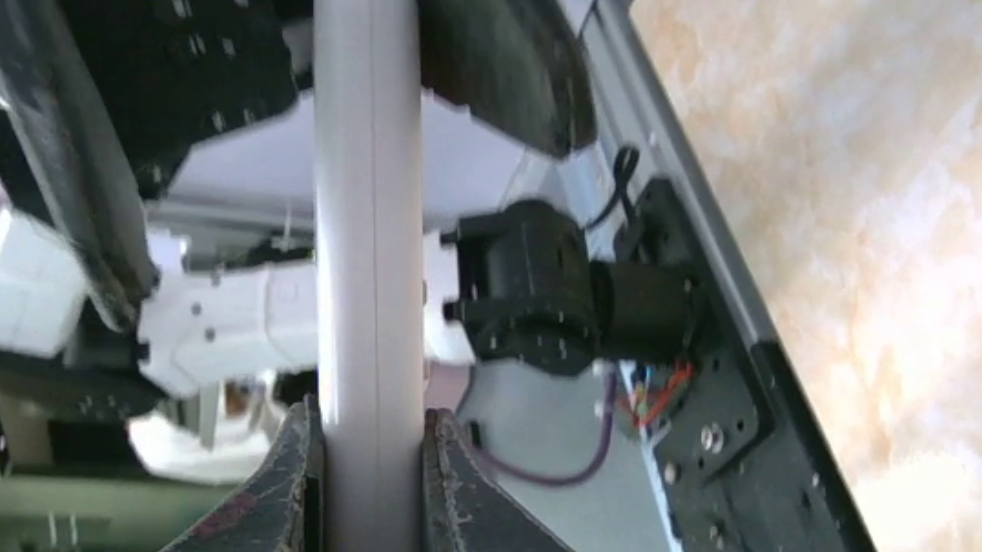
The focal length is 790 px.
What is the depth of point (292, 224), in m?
0.786
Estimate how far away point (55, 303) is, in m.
0.390
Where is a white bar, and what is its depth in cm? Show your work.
Location: (365, 2)
Endpoints: (319, 358), (421, 356)
Span in pixels = sqrt((421 - 319)^2 + (358 - 356)^2) = 102 px
Actual span: about 1.5 cm
Depth = focal length * actual span / span in pixels = 790 * 1.5 / 102 = 11.6 cm
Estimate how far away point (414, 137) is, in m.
0.117
